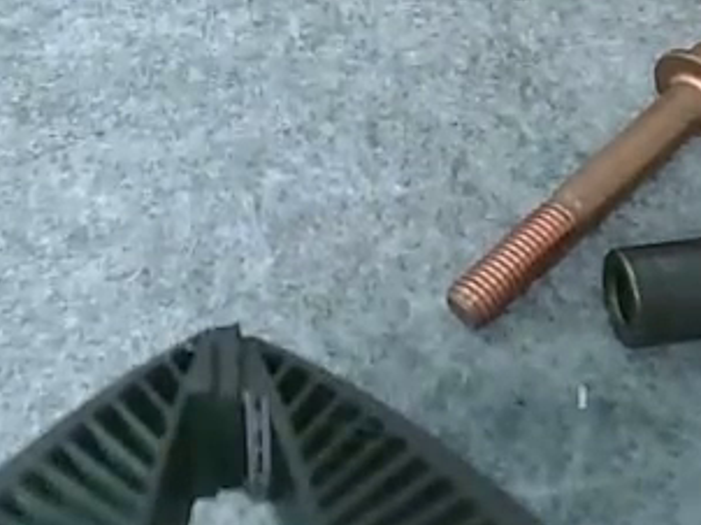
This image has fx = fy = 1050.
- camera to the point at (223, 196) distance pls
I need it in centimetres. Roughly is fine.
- 21 cm
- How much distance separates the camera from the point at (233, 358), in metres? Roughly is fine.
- 0.12 m
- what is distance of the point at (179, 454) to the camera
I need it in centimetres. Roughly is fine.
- 11 cm
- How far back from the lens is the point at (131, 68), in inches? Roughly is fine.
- 9 in
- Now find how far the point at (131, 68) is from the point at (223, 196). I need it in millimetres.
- 39 mm
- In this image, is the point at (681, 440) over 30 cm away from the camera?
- no
